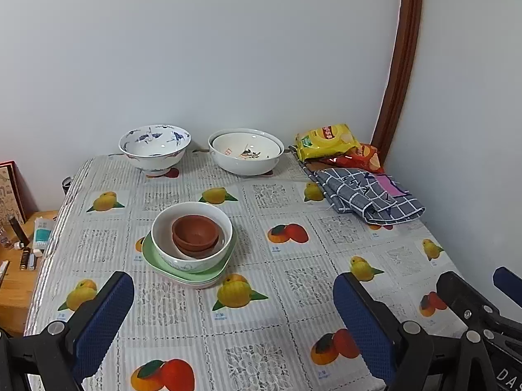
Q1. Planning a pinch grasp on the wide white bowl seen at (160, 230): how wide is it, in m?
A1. 0.12 m

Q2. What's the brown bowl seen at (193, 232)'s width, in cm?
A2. 7 cm

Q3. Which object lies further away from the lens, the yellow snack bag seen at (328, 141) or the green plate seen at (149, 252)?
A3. The yellow snack bag

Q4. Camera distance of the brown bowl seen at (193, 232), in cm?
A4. 40 cm

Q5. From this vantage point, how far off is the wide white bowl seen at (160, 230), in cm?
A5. 38 cm

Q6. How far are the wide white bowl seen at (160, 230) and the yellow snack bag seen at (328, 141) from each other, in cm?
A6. 53 cm

